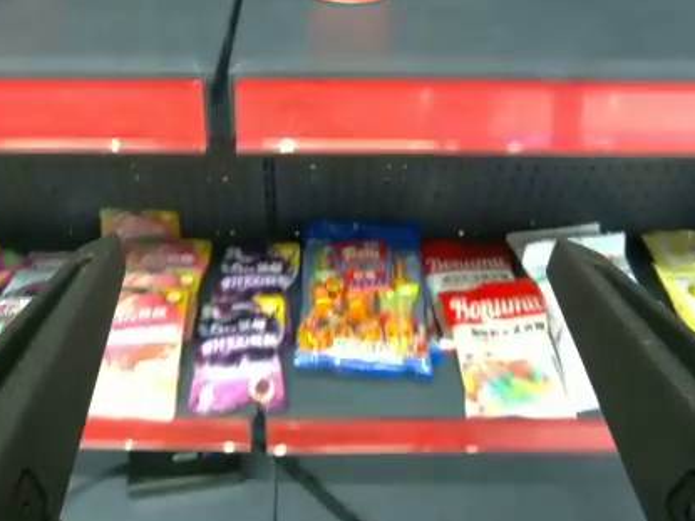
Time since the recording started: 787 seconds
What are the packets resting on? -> A grey store shelf
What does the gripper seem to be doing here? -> It seems to be reaching toward the shelf to pick or arrange snack packets.
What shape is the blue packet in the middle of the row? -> It is roughly rectangular, like a flat pouch.
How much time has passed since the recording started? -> 787 seconds
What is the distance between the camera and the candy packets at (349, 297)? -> Roughly 68.7 cm
